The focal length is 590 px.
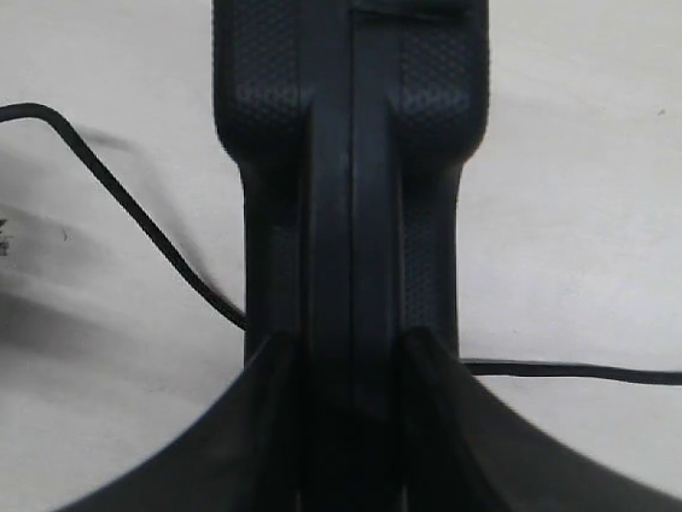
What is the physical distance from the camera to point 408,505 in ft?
0.37

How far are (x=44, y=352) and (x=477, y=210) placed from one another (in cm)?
24.4

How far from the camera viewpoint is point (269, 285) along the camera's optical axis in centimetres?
13.2

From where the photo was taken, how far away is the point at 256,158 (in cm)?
11.9

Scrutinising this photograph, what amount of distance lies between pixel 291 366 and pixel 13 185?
10.78 inches

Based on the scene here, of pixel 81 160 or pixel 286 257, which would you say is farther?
pixel 81 160

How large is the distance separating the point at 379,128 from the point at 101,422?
27.2 centimetres

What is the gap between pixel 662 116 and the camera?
1.076 ft

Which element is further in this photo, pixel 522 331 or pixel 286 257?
pixel 522 331

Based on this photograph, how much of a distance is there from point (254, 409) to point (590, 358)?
0.940 feet

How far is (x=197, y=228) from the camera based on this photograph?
31.9cm

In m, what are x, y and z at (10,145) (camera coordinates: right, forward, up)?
(-0.177, 0.314, 0.059)

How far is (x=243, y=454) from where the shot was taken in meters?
0.07

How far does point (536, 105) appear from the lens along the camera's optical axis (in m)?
0.33

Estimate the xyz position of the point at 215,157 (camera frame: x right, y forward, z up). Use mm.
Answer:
(-68, 318, 53)

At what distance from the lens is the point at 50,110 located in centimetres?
31.3

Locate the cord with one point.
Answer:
(122,202)
